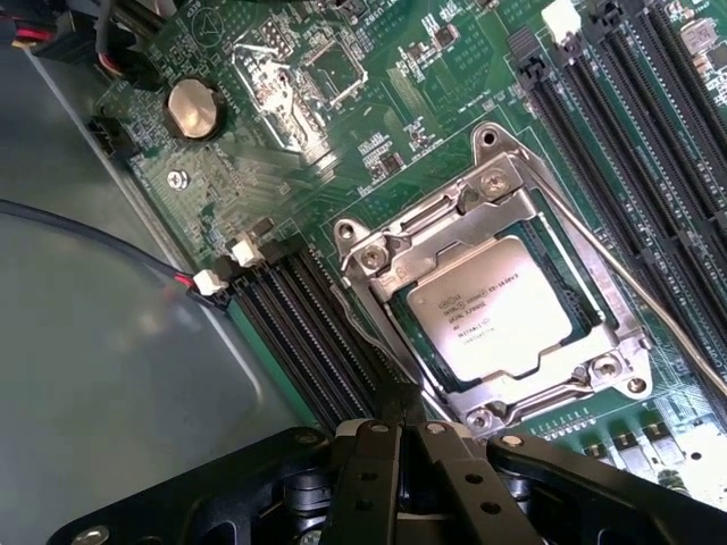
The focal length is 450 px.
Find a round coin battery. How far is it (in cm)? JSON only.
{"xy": [192, 109], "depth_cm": 15.8}
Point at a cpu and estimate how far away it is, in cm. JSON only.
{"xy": [486, 307], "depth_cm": 14.6}
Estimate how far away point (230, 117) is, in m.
0.160
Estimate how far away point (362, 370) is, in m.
0.171
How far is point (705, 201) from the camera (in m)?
0.126
